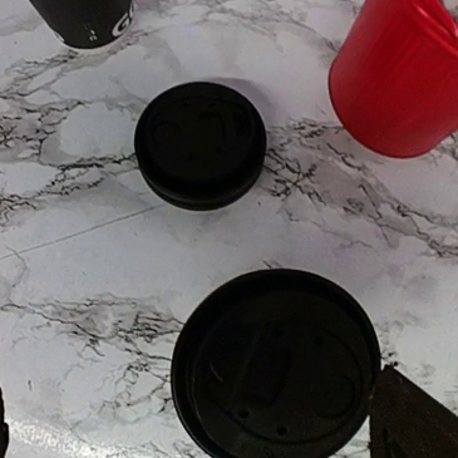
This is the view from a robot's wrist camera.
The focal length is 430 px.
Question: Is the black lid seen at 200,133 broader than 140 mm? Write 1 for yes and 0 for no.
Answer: 0

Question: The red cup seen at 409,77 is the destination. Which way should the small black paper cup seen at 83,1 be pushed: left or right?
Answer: right

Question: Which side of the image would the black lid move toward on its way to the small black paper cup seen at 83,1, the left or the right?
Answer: left

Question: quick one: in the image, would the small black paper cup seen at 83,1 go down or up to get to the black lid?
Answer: down

